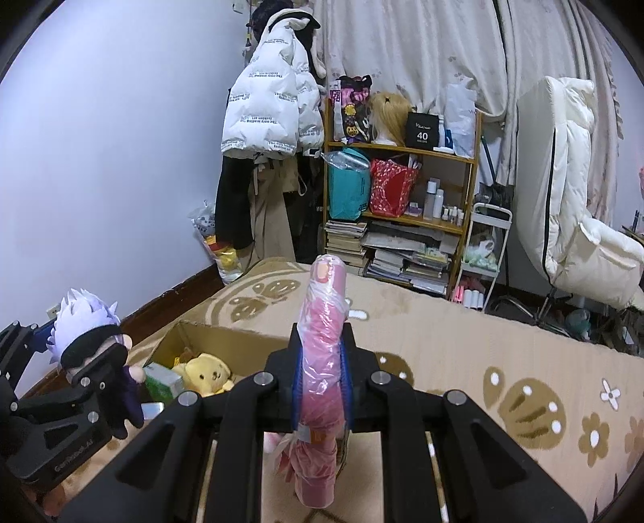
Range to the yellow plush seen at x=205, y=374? The z-distance from the camera to the yellow plush seen at x=205, y=374 is 27.9 cm.
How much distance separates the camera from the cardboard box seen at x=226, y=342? The distance from the camera to the cardboard box seen at x=226, y=342 is 30.7 cm.
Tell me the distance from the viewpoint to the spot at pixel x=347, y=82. In camera coordinates, the spot at pixel x=347, y=82 has a depth of 85.0 cm.
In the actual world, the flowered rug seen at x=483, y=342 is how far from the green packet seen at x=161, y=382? The actual distance between the flowered rug seen at x=483, y=342 and the green packet seen at x=161, y=382 is close to 54.5 cm.
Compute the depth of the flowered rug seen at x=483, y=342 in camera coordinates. The z-distance from the camera to the flowered rug seen at x=483, y=342 is 41.4 cm.
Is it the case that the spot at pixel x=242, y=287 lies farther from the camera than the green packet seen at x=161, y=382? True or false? True
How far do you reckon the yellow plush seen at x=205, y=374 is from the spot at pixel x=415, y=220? The direct distance between the yellow plush seen at x=205, y=374 and the spot at pixel x=415, y=220 works out to 105.0 cm.
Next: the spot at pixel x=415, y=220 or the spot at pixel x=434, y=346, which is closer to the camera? Between the spot at pixel x=415, y=220 and the spot at pixel x=434, y=346, the one more in the foreground is the spot at pixel x=434, y=346.
